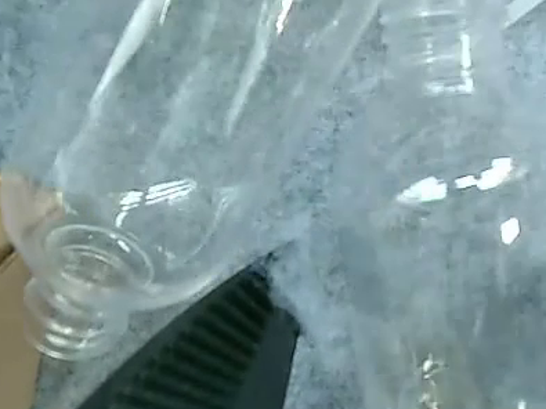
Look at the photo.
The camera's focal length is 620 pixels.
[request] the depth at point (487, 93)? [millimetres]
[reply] Point (487, 93) has a depth from the camera of 113 mm.
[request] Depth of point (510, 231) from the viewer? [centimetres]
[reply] From the viewpoint of this photo, point (510, 231) is 11.2 cm away.
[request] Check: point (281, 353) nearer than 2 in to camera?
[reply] no
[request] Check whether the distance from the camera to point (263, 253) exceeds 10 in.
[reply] no
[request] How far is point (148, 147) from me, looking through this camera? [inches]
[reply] The camera is separated from point (148, 147) by 5.1 in.
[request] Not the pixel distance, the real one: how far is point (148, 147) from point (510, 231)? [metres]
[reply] Measured in 3D, the distance from point (148, 147) to point (510, 231) is 0.073 m.
